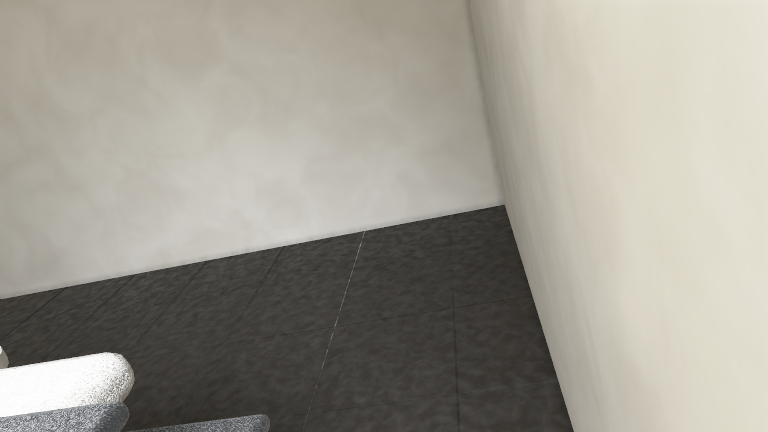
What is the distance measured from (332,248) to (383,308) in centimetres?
89.1

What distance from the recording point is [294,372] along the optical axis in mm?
2203

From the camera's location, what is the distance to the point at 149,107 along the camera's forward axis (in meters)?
3.258

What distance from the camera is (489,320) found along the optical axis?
220.7cm

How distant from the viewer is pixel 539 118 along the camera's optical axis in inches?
41.29

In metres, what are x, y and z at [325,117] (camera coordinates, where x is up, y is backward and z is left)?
(0.582, -3.178, 0.345)

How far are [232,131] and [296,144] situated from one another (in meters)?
0.398

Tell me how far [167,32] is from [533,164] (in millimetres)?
2558

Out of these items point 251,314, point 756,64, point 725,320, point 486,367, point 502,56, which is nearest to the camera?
point 756,64

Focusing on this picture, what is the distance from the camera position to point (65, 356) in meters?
2.834

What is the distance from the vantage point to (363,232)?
11.211 ft

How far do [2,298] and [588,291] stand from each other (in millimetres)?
4387

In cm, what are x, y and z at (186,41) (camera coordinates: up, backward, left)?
(100.0, -308.5, 113.2)

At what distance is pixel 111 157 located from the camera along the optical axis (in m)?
3.409

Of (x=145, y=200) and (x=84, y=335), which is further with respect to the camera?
(x=145, y=200)

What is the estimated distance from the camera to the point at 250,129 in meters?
3.251

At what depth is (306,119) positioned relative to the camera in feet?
10.479

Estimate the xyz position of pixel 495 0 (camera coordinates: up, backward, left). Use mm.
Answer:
(586, -1463, -303)

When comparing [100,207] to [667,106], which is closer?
[667,106]

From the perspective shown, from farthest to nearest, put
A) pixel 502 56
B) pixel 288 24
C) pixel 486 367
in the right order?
1. pixel 288 24
2. pixel 486 367
3. pixel 502 56

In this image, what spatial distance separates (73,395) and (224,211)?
2.432 meters

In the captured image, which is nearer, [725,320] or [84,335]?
[725,320]

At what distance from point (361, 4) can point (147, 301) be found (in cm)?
213.5
